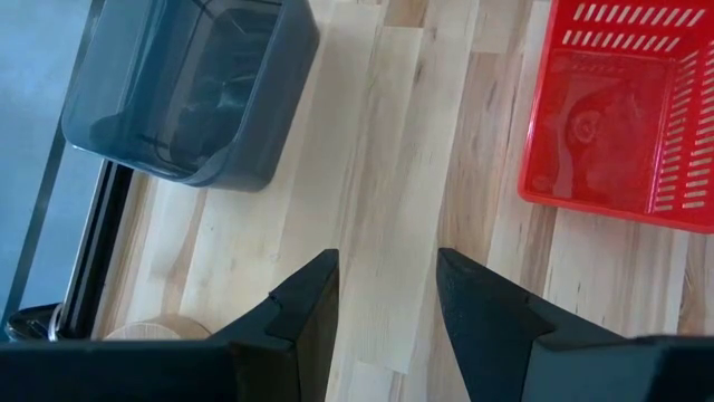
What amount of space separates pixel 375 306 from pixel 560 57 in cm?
25.7

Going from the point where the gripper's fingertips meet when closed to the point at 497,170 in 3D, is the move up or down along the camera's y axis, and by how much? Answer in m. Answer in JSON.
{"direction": "up", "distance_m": 0.047}

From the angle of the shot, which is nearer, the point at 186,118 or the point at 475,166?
the point at 475,166

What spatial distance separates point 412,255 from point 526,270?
0.090 metres

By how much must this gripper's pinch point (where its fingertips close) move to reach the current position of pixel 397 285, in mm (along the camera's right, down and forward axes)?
(22, 49, 195)

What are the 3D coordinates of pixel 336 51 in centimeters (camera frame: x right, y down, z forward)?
(-2.2, -14.6, 34.5)

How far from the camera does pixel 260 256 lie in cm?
33.7

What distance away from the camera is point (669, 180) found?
252 millimetres

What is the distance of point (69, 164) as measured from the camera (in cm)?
150.8

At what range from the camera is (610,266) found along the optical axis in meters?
0.269

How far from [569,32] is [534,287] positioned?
200 millimetres

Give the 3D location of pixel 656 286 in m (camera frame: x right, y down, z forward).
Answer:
(0.217, 0.060, 0.261)

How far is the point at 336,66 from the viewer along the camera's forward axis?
13.52 inches

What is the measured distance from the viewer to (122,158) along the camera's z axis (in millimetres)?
306

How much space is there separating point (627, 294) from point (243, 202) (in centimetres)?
32.8

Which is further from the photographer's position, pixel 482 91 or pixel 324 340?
pixel 482 91

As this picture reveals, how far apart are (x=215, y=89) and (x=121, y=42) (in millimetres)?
85

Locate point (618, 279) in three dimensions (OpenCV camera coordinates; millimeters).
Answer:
(193, 56, 267)

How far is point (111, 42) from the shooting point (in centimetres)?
30.7

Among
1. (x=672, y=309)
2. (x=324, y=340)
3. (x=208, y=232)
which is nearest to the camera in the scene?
(x=324, y=340)

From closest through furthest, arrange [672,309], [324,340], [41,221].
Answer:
[324,340]
[672,309]
[41,221]

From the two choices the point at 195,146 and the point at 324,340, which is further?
the point at 195,146

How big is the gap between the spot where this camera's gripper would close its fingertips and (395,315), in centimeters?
20.7

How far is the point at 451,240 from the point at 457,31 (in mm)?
185

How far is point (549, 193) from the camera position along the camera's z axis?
0.284m

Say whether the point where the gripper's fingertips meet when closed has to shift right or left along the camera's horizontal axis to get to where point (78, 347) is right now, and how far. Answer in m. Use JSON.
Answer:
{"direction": "left", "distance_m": 0.037}

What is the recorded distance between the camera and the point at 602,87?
0.284 m
